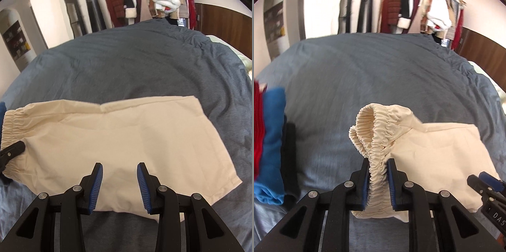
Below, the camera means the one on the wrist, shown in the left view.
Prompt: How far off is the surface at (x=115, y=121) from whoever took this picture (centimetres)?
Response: ~20.9 centimetres

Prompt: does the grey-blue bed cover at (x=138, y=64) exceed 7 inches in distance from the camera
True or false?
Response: true

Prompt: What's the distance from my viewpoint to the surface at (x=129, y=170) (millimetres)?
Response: ~160 millimetres

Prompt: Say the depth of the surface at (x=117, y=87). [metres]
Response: ~0.285 metres

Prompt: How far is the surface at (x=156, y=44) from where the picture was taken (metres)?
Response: ~0.474 metres

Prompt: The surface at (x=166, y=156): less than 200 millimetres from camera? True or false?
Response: true

